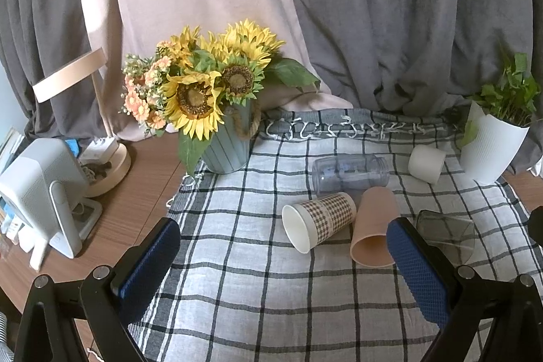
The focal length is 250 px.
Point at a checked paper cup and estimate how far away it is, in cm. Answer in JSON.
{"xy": [319, 221], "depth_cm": 31.8}
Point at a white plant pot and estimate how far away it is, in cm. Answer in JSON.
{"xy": [491, 152], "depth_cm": 35.7}
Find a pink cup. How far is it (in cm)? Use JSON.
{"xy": [374, 232], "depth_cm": 27.9}
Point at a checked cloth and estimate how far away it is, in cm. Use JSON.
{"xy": [286, 300], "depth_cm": 28.3}
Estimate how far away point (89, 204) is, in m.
0.416
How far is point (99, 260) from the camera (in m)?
0.323
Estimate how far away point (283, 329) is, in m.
0.250
